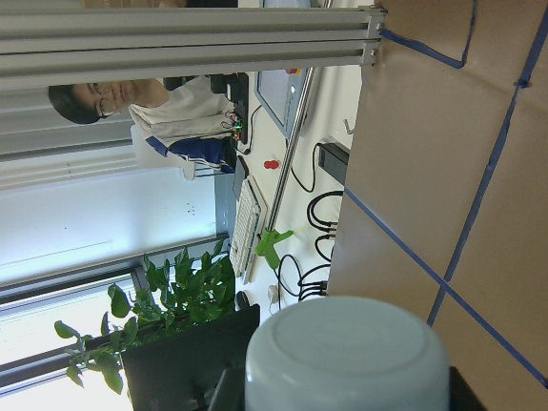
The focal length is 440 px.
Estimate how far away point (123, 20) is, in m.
0.41
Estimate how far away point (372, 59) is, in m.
0.56
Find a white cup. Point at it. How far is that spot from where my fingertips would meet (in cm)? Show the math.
Where the fingertips would meet: at (339, 388), depth ≈ 16.0 cm
White cup: at (348, 372), depth ≈ 11.1 cm
Forward = object depth - fingertip depth = 11.1 - 16.0 = -4.9 cm
Right of the fingertips ≈ -0.1 cm
Down from the fingertips ≈ -2.2 cm
Total distance = √(forward² + right² + down²) = √((-4.9)² + (-0.1)² + (-2.2)²) = 5.4 cm
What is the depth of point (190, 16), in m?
0.43
